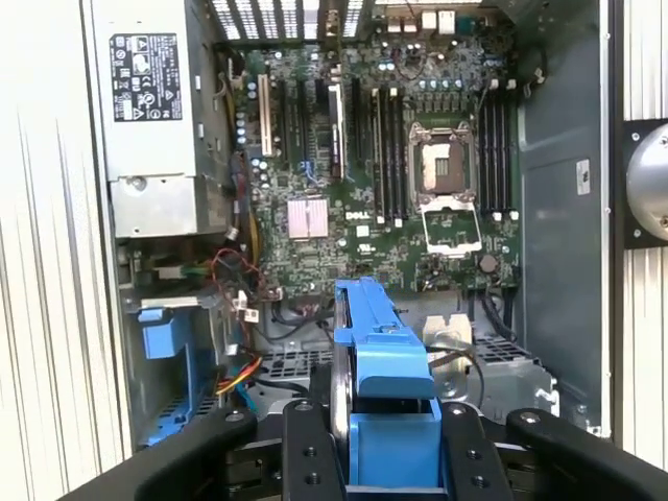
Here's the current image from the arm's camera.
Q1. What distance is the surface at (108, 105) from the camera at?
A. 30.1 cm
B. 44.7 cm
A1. A

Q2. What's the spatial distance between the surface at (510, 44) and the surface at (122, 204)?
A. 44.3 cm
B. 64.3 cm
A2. A

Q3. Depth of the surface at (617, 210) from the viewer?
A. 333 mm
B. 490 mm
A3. A

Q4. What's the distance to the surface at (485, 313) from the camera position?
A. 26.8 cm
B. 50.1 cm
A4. B

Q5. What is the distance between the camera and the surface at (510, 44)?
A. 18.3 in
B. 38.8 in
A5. A

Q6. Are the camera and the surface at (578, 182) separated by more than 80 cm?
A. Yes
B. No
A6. B

